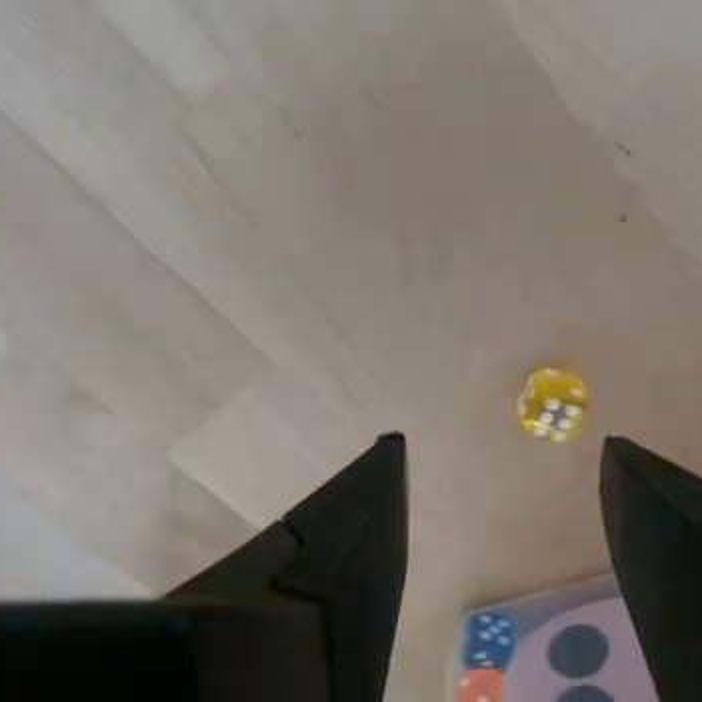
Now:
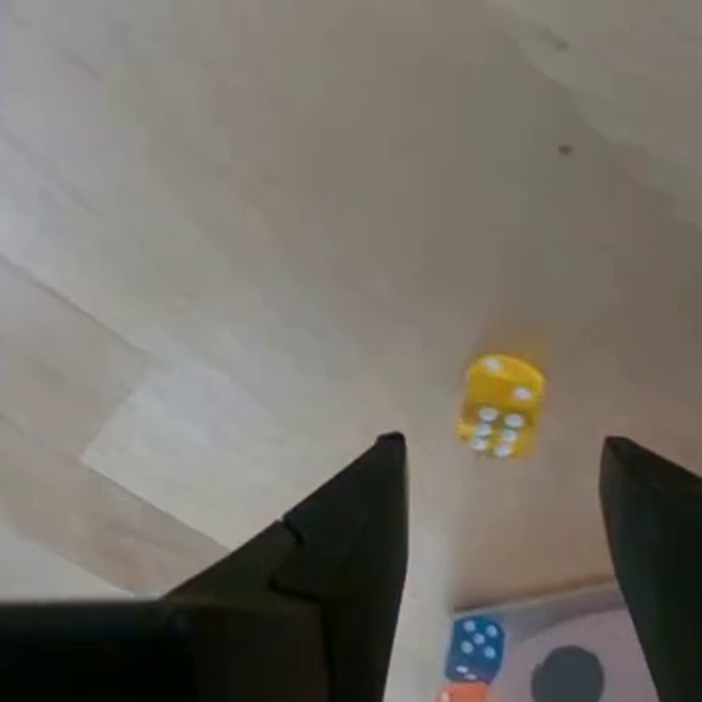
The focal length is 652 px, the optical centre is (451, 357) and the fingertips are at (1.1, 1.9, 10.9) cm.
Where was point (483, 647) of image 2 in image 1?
[497, 635]
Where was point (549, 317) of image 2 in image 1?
[593, 335]
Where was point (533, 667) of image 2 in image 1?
[552, 645]
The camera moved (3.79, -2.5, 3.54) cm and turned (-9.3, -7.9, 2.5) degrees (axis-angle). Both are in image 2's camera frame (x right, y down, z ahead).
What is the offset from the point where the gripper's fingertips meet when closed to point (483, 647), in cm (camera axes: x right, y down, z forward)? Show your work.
Match in image 1: (497, 635)
Lens distortion: small
Without the rotation = (497, 635) rotated by (9.3, 7.9, -2.5) degrees = (594, 517)
Parallax in y = 517 - 647 = -130 px
Pixels from centre = 517 - 357 = 160 px
Depth = (focal length * move down - pixels from centre * move ahead) / parallax = (652 * (-2.5) - 160 * 3.54) / (-130) = (-1630 - 566.4) / (-130) = -2196.4 / (-130) = 16.9 cm
Right of the camera = (x - centre x) * depth / focal length = (483 - 451) * 16.9 / 652 = 0.8 cm
Down from the camera = (y - centre y) * depth / focal length = (647 - 357) * 16.9 / 652 = 7.5 cm
Offset = (right, down, depth) - fingertips = (0.8, 7.5, 16.9) - (1.1, 1.9, 10.9) = (-0.3, 5.6, 6.0) cm
Between the fingers? no
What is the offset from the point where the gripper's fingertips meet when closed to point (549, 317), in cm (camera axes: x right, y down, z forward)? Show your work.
Match in image 1: (593, 335)
Lens distortion: small
Without the rotation = (593, 335) rotated by (9.3, 7.9, -2.5) degrees = (691, 216)
Parallax in x = 691 - 549 = 142 px
Pixels from centre = 691 - 451 = 240 px
Depth = (focal length * move right - pixels from centre * move ahead) / parallax = (652 * 3.79 - 240 * 3.54) / 142 = (2471.08 - 849.6) / 142 = 1621.48 / 142 = 11.4 cm
Right of the camera = (x - centre x) * depth / focal length = (549 - 451) * 11.4 / 652 = 1.7 cm
Down from the camera = (y - centre y) * depth / focal length = (317 - 357) * 11.4 / 652 = -0.7 cm
Offset = (right, down, depth) - fingertips = (1.7, -0.7, 11.4) - (1.1, 1.9, 10.9) = (0.6, -2.6, 0.5) cm
Between the fingers? no
